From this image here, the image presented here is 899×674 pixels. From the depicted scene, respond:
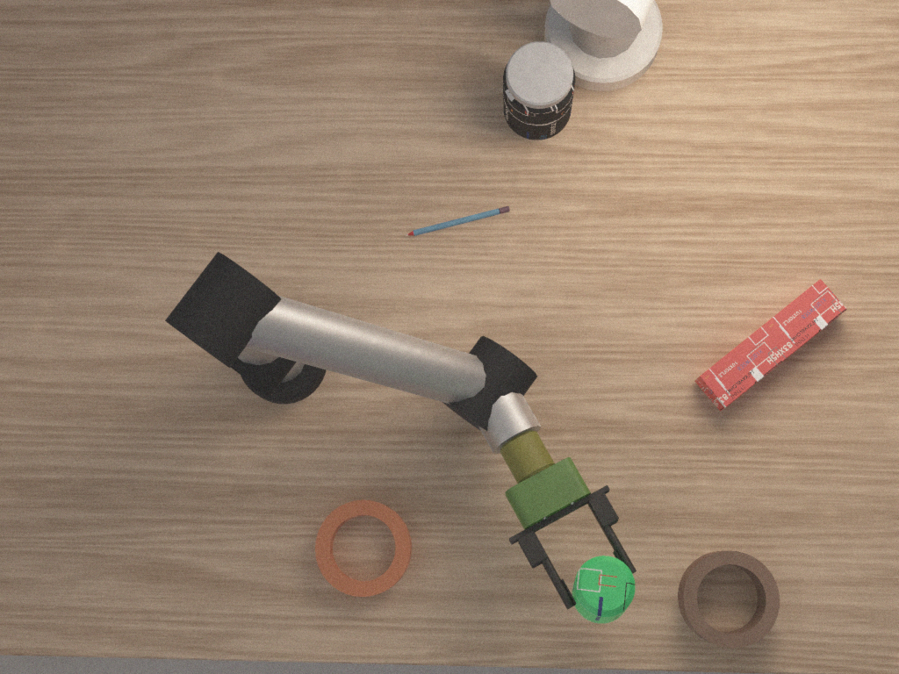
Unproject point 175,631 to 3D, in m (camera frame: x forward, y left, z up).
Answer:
(1.460, 0.320, -0.343)

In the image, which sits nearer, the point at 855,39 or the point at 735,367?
the point at 735,367

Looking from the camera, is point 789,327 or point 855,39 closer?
point 789,327

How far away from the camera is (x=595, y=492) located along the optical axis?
1360 millimetres

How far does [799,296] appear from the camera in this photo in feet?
4.772

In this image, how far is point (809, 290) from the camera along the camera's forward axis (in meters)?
1.455

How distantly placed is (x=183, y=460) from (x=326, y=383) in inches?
7.61

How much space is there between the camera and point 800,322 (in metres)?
1.449

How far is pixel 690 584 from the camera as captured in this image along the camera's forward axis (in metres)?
1.395

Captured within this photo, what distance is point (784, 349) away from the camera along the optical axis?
144.4 centimetres

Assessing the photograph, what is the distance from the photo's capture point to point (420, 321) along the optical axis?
59.43 inches

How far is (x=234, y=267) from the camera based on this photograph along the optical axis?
120.4cm

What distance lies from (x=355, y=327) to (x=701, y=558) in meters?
0.479

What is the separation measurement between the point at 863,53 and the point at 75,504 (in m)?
1.103

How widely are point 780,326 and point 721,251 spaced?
0.399 ft

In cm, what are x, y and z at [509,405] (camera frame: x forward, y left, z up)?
(137.3, -6.6, -7.6)

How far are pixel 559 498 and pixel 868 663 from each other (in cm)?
41.2

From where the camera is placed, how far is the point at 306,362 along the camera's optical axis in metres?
1.280

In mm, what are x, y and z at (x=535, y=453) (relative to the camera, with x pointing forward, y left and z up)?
(1362, -94, -127)

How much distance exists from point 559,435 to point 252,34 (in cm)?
63.6
